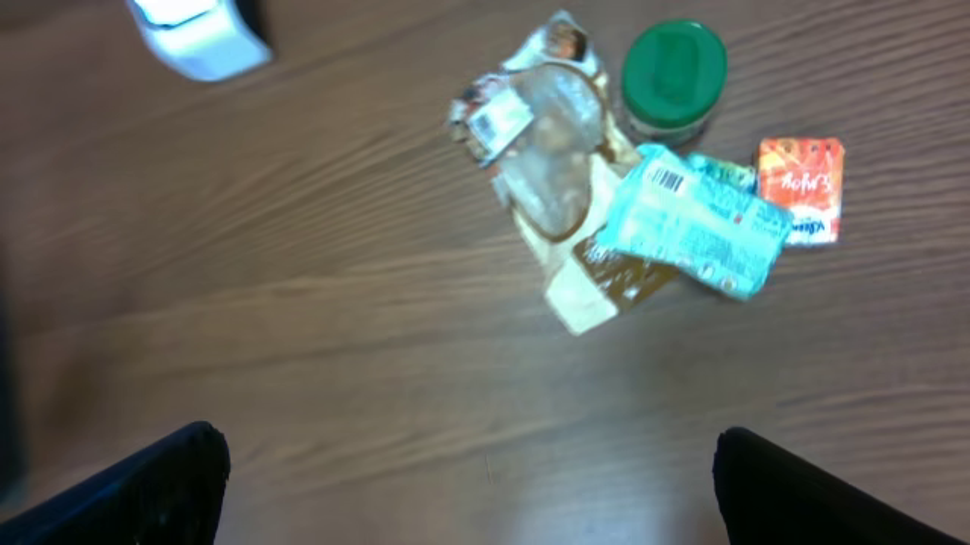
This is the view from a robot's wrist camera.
[request] Tell the distance of the fingers tips to the white barcode label at [500, 120].
[reply] 0.346 m
[request] How much more must the gripper move forward for its fingers to be level with the teal packet at [729, 173]?
[reply] 0.287 m
[request] hmm, the orange packet at [799, 161]... left of my hand or right?
[reply] Right
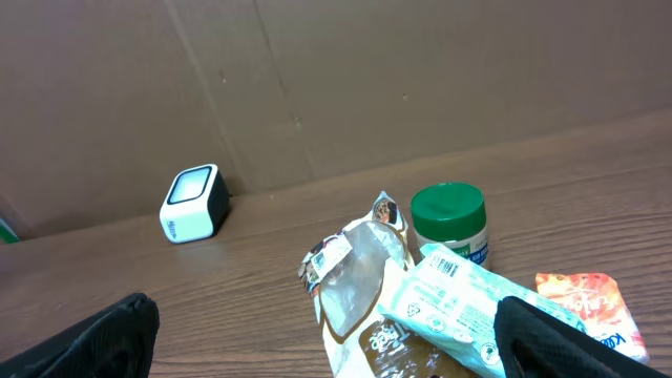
[request] Tell the distance of the fingers tips to the orange packet at [586, 292].
[reply] 0.253 m
[request] How much more must the gripper move forward for its fingers to be level with the green packet at [446, 297]?
[reply] 0.120 m
[request] hmm, the white barcode label at [446, 267]... left of my hand or right?
[reply] Right
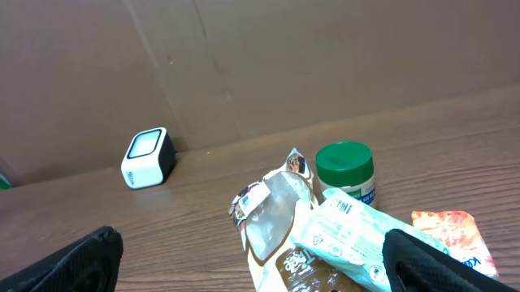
[request] Tell the distance of the fingers tips to the orange packet at [450, 225].
[reply] 0.252 m
